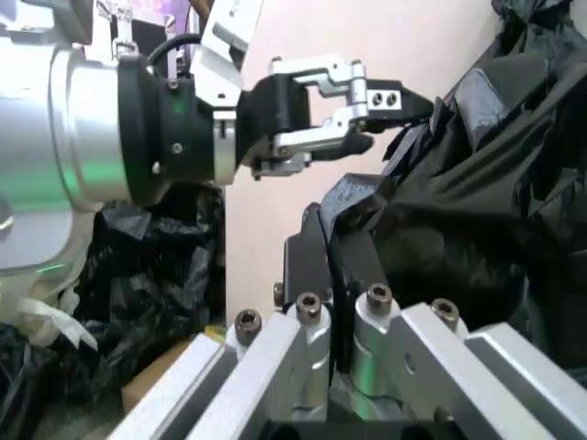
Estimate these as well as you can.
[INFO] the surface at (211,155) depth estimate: 177 mm
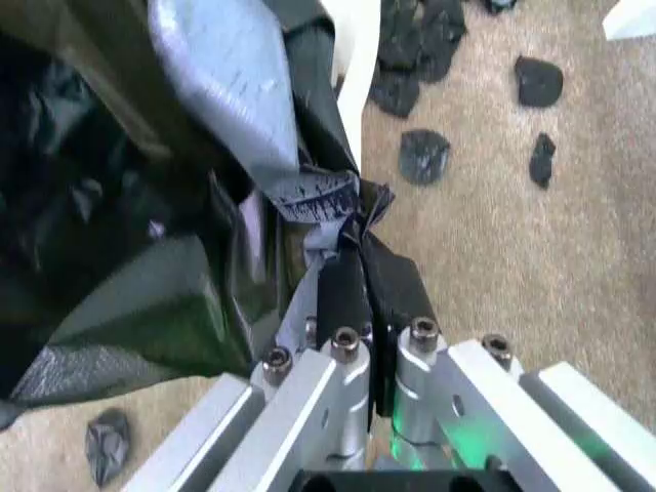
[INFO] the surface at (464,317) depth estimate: 374 mm
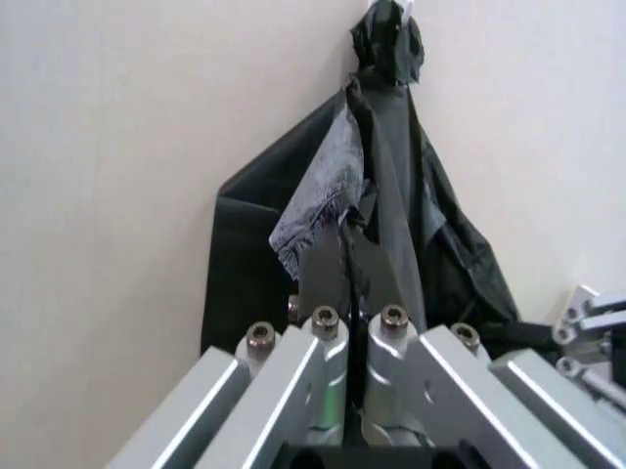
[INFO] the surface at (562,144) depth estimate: 494 mm
